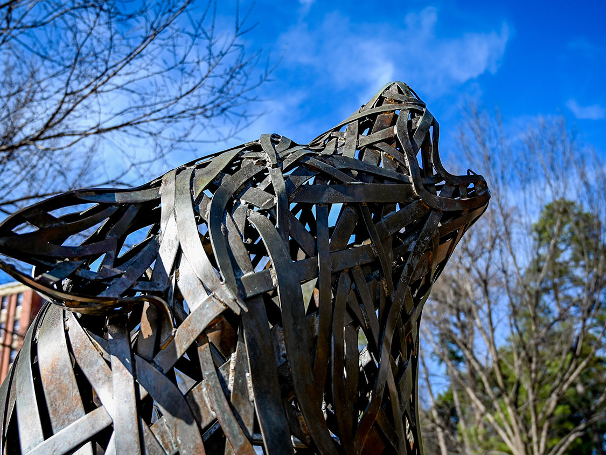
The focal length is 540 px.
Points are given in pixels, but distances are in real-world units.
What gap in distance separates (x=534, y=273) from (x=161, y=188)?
23.6 feet

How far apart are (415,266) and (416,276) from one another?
0.03 meters

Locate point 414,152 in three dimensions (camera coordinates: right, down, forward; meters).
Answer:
(0.24, -0.16, 1.17)

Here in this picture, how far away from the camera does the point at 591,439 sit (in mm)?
14373

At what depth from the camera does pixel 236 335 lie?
0.83 metres

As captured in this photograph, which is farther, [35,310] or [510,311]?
[35,310]

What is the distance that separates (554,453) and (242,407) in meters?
7.28

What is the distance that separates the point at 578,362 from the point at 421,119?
854 centimetres

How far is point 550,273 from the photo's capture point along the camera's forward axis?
787cm

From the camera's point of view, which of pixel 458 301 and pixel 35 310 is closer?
pixel 458 301

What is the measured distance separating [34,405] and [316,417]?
420 millimetres

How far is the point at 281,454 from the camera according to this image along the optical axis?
2.47 ft

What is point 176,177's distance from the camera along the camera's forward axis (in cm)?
98

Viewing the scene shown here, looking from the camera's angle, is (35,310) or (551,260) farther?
(35,310)

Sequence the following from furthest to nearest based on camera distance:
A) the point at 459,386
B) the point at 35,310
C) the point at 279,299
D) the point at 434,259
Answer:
the point at 35,310, the point at 459,386, the point at 434,259, the point at 279,299

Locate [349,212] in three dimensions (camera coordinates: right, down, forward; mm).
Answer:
(84, -27, 970)

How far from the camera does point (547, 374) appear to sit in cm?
1052

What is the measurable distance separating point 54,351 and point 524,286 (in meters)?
6.79

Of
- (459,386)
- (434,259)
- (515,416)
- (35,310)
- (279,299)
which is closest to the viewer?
(279,299)

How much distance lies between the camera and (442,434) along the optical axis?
25.1 ft

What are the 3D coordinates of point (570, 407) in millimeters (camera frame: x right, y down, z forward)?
(7142, 4801, 14226)

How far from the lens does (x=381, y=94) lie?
1.35 m

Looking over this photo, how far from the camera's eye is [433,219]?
108 cm
